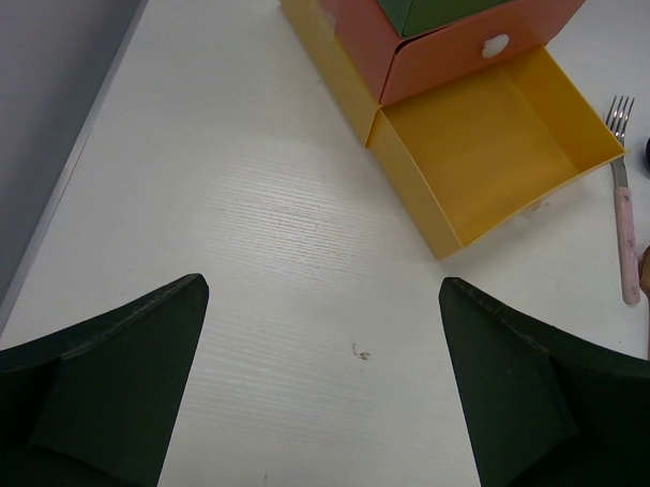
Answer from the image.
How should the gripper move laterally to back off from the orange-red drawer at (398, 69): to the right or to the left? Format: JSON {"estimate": "left"}
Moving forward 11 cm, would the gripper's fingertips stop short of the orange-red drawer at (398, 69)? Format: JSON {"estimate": true}
